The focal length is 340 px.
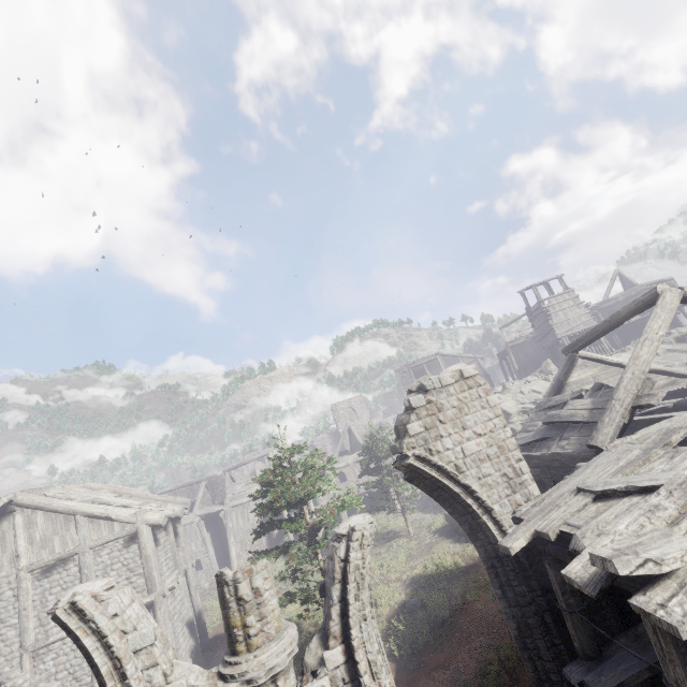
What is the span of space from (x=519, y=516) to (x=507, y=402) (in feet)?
62.1

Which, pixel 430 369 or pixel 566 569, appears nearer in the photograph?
pixel 566 569

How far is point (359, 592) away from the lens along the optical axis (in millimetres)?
6613

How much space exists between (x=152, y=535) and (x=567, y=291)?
36.2m

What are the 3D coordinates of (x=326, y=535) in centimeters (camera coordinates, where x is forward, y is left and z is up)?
(1357, 66, -757)

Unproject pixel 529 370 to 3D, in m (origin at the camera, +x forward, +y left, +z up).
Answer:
(40.69, -22.06, -3.24)

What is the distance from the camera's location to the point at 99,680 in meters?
5.54

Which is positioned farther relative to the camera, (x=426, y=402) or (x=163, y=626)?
(x=163, y=626)

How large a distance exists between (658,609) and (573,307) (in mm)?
33733

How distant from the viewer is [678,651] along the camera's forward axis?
4410mm

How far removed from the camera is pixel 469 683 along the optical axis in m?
9.96

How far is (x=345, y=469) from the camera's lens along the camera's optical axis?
33562 mm

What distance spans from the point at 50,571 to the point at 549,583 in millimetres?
18961

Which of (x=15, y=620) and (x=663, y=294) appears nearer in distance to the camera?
(x=663, y=294)

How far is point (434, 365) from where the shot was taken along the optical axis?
52.8 metres

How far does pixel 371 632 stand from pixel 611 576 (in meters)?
4.58

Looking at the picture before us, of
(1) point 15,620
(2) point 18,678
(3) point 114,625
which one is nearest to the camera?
(3) point 114,625

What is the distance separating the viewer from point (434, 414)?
28.4 feet

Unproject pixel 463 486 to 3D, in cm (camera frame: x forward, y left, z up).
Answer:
(799, -278, -333)

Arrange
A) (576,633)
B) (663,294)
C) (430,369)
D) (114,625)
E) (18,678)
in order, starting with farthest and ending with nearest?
(430,369) > (18,678) > (663,294) > (576,633) > (114,625)

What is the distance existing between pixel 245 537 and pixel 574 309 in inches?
1420

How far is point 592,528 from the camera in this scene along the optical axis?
16.6 ft

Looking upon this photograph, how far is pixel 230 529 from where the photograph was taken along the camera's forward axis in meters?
30.4
